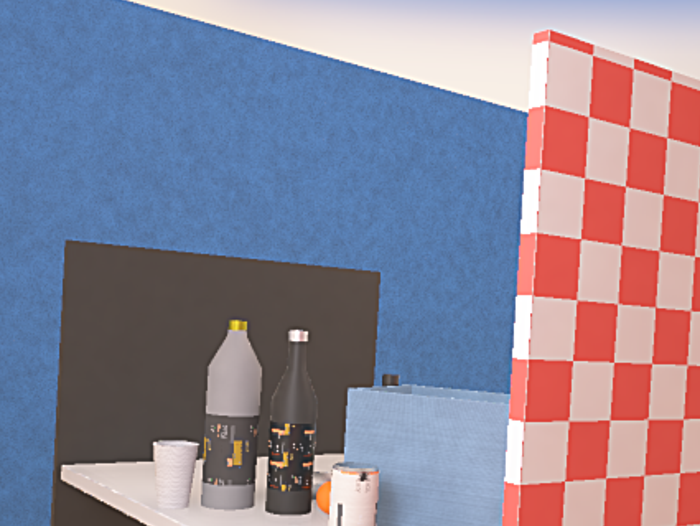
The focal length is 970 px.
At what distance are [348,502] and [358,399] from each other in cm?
19.7

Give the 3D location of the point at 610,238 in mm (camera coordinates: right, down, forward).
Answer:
(248, -25, 908)

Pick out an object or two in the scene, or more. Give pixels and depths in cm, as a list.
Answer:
- can [353, 498]: 130.5 cm
- cup [173, 472]: 157.8 cm
- bottle [231, 424]: 159.9 cm

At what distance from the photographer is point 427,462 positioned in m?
1.391

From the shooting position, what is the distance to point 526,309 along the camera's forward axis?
85.7 cm

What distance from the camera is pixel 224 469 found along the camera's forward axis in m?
1.595

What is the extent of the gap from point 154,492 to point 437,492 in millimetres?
588

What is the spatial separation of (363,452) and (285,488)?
0.624ft

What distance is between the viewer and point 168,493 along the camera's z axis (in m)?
1.580

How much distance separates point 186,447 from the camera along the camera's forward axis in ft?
5.196

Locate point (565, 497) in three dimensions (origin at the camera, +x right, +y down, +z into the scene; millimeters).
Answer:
(200, 218, 873)

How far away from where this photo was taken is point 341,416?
7.626 feet

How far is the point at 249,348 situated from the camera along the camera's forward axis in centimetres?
163.7

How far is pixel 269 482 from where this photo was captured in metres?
1.587
